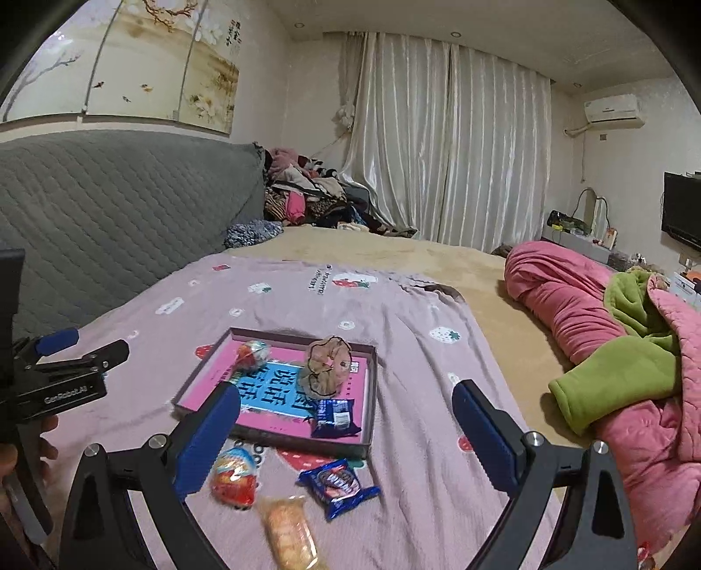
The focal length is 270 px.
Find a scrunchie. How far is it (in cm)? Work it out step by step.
Location: (326, 366)
Endpoints: (304, 363), (348, 374)
Span in pixels = √((348 − 304)² + (374 − 363)²) = 45 px
Real span ≈ 7.5 cm
Depth = focal length × real span / span in pixels = 270 × 7.5 / 45 = 45.0 cm
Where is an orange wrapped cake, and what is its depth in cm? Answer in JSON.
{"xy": [287, 532], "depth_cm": 19.2}
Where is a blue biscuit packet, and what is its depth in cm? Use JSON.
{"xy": [334, 416], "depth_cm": 35.9}
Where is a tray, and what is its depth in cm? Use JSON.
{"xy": [370, 394], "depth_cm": 42.8}
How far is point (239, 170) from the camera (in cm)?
138.0
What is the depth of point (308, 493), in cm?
26.5
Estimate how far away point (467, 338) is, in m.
0.596
